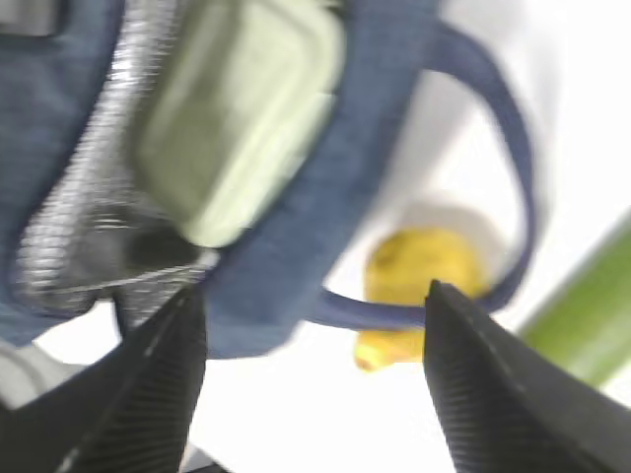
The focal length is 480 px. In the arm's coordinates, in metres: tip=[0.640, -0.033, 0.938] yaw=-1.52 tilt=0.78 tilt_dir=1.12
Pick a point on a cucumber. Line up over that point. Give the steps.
Cucumber: pixel (582, 330)
Where the gripper would land: (521, 247)
Error right in the picture ≈ 0.029 m
Error up in the picture ≈ -0.038 m
Picture right, in the arm's axes = (cos(yaw), sin(yaw)) = (cos(-1.52), sin(-1.52)) = (0.051, -0.999)
Picture up, in the arm's axes = (-sin(yaw), cos(yaw)) = (0.999, 0.051)
Move = error right · picture right + error up · picture up = 0.029 · (0.051, -0.999) + (-0.038) · (0.999, 0.051) = (-0.036, -0.031) m
Target = tip + move = (0.640, -0.033) + (-0.036, -0.031) = (0.604, -0.064) m
Length of the move = √((-0.036)² + (-0.031)²) = 0.048 m
Lined up to begin with (within 0.02 m)? 0.048 ≥ 0.02, so no
